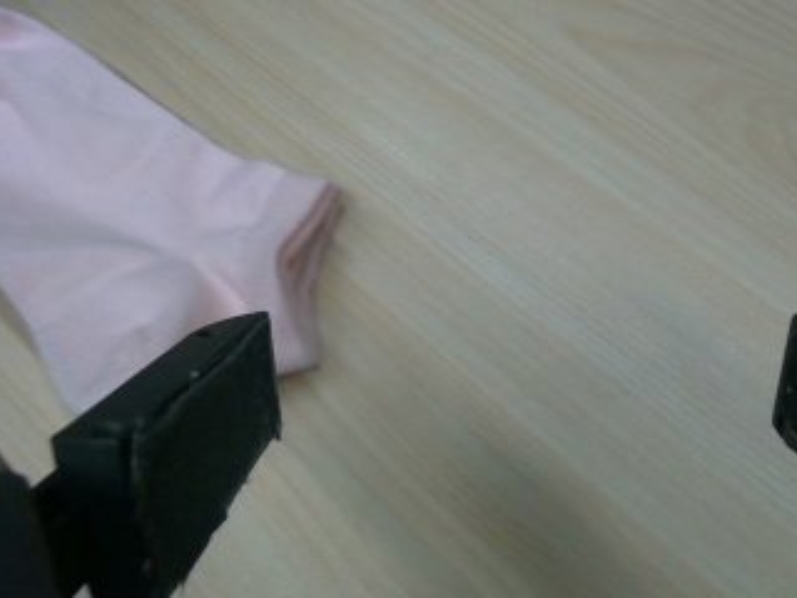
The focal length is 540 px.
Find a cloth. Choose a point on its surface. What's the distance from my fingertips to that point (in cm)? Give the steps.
Where the fingertips would meet: pixel (520, 330), depth ≈ 11.2 cm
Cloth: pixel (138, 235), depth ≈ 18.7 cm
Forward = object depth − fingertip depth = 18.7 − 11.2 = 7.5 cm
Right of the fingertips ≈ -12.6 cm
Down from the fingertips ≈ -2.8 cm
Total distance = √(forward² + right² + down²) = √(7.5² + (-12.6)² + (-2.8)²) = 14.9 cm
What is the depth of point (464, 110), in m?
0.20
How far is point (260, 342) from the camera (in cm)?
8.4
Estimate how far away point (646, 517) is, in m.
0.15
